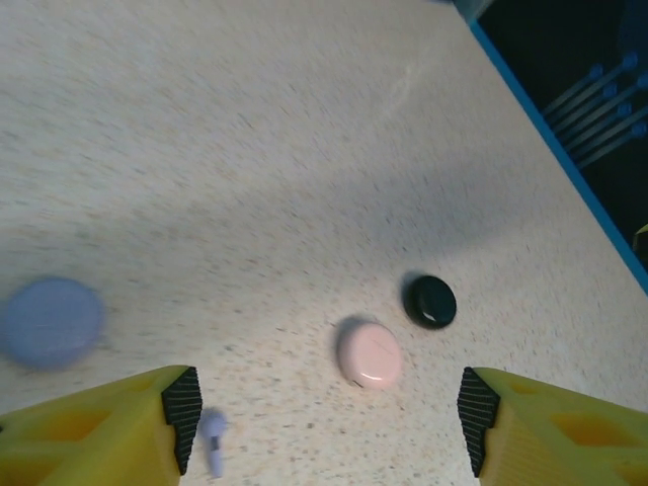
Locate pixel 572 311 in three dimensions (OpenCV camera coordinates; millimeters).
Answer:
(286, 79, 449)

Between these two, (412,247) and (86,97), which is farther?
(412,247)

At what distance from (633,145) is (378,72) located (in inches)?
16.16

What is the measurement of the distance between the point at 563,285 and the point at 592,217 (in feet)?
0.60

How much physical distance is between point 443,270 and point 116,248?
0.929 feet

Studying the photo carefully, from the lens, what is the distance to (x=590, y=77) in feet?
2.01

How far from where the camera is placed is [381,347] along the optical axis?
0.945 feet

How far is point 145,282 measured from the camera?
25.4 centimetres

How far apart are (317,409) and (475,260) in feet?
0.78

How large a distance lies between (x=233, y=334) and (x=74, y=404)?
0.20 meters

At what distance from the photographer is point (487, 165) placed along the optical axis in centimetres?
50.8

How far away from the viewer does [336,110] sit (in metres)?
0.42

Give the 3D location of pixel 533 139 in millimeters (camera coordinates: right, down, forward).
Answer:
(322, -159, 603)

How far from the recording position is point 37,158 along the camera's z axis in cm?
25.8

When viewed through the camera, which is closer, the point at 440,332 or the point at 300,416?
the point at 300,416

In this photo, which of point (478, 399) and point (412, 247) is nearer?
point (478, 399)

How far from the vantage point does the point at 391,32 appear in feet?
1.81

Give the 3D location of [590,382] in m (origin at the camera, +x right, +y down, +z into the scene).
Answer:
(0.279, 0.146, 0.408)

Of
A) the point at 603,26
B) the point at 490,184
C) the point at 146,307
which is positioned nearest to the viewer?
the point at 146,307

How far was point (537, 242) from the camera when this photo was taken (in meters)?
0.48

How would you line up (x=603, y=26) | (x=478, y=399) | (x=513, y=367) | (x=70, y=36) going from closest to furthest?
(x=478, y=399) < (x=70, y=36) < (x=513, y=367) < (x=603, y=26)

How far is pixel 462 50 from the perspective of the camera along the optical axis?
24.94 inches

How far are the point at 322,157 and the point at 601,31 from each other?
1.732 feet
